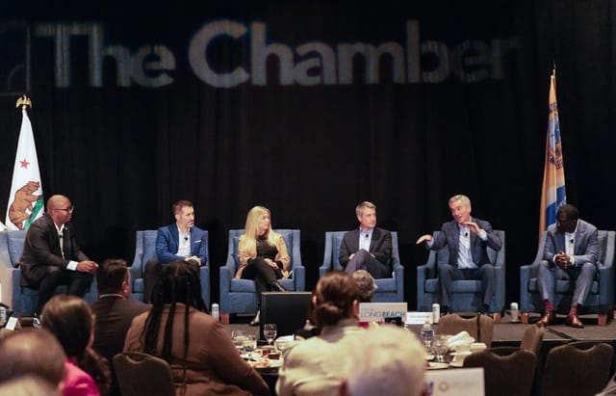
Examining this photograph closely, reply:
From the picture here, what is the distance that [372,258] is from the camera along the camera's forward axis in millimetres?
14279

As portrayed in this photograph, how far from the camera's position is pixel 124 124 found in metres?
15.7

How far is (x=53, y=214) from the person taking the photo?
13.9 metres

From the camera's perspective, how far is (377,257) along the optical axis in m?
14.4

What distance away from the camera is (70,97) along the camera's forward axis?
1567cm

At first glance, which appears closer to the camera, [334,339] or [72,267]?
[334,339]

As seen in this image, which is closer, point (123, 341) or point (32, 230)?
point (123, 341)

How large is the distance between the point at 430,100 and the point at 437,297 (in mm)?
2308

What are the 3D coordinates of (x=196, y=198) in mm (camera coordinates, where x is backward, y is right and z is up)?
(-15755, -1097, 0)

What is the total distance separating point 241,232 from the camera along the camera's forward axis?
1482 cm

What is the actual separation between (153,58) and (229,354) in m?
9.61

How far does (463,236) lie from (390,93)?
6.45 ft

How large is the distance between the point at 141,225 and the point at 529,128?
3.91 meters

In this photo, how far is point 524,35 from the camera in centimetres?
1547

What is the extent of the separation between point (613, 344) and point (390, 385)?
8.37m

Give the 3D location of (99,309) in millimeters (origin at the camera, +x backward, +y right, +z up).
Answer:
(-7086, -925, -495)

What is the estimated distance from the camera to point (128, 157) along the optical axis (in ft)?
51.7

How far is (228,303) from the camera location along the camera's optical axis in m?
14.1

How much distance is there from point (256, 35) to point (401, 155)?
1.85m

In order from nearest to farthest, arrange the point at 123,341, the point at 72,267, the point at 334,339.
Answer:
the point at 334,339 → the point at 123,341 → the point at 72,267

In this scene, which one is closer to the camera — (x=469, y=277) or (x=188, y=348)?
(x=188, y=348)

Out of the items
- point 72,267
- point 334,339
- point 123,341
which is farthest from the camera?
point 72,267

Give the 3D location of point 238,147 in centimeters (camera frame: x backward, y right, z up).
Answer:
(-1576, -69, 49)
